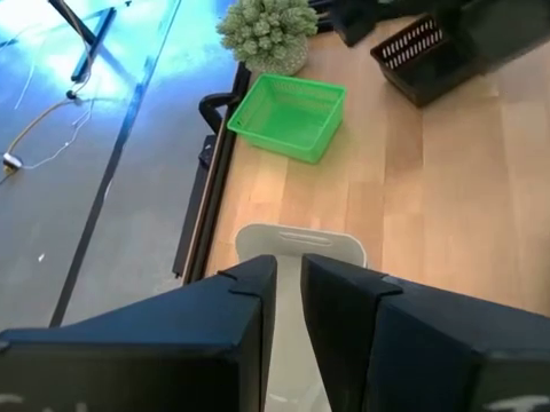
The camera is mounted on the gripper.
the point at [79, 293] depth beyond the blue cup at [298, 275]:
blue cup not visible
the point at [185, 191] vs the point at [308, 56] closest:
the point at [308, 56]
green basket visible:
yes
